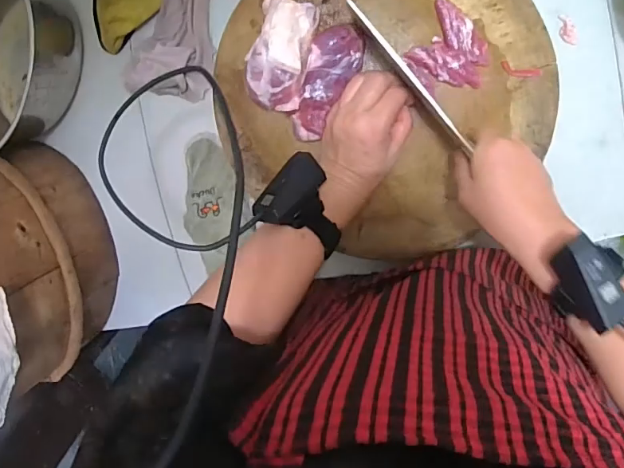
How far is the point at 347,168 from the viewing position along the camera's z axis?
46.1 cm

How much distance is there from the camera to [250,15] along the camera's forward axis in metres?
0.495

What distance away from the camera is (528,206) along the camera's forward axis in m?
0.357

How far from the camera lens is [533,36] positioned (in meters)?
0.445

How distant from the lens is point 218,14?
55.2cm

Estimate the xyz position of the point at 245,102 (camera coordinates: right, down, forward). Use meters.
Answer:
(-0.077, -0.139, 0.520)

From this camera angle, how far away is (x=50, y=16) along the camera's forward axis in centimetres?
49.5

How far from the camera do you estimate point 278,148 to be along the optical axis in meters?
0.521

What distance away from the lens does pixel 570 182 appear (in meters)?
0.550

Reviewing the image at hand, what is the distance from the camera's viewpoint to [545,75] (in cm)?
45.6
